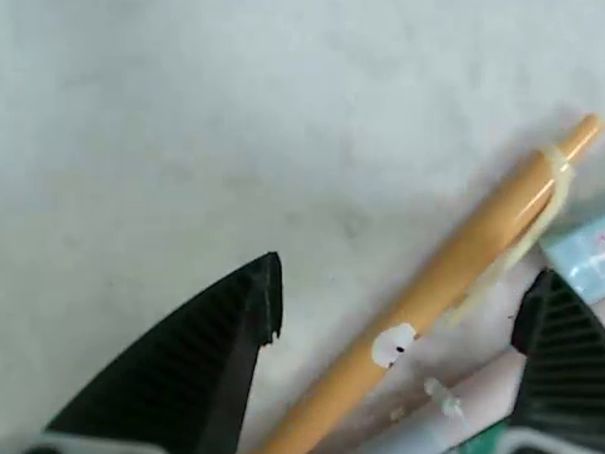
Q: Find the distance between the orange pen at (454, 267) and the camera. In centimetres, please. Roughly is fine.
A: About 15 centimetres.
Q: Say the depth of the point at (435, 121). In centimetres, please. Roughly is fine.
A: About 15 centimetres.
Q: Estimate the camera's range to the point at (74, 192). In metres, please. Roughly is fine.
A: About 0.18 metres.
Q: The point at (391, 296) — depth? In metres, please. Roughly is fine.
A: About 0.16 metres.
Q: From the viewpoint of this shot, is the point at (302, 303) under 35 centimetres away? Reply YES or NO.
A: YES.
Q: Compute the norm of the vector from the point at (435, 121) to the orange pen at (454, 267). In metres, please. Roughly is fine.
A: About 0.04 metres.
